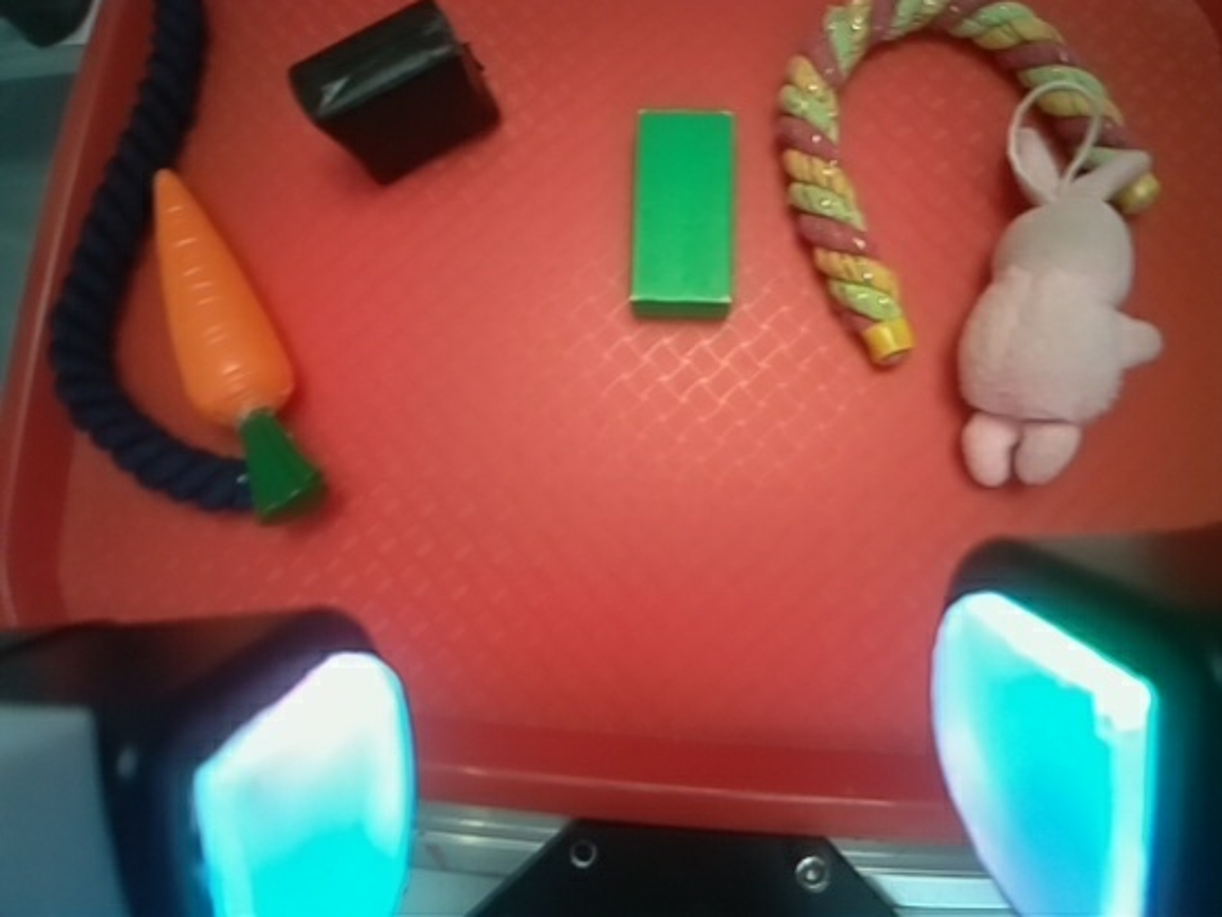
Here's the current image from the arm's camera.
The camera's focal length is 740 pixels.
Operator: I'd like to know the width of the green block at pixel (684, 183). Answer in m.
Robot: Around 0.028 m across.
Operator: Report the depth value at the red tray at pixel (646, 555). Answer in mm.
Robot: Somewhere near 208 mm.
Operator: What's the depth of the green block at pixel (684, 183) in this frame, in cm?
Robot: Depth: 21.0 cm.
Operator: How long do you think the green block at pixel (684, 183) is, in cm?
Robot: I'd put the green block at pixel (684, 183) at 6.1 cm.
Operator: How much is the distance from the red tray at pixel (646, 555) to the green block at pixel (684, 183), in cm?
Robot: Just about 10.7 cm.
